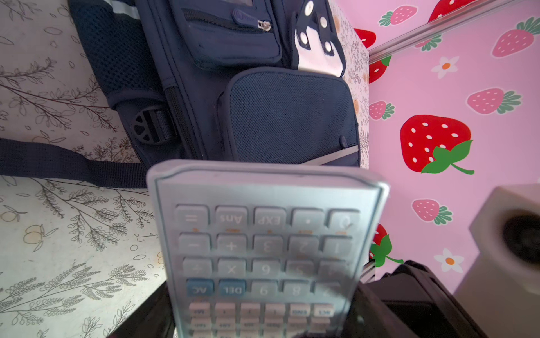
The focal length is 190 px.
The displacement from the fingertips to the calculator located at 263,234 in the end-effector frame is 0.0 inches to the right, 1.7 inches up and 0.5 inches back.
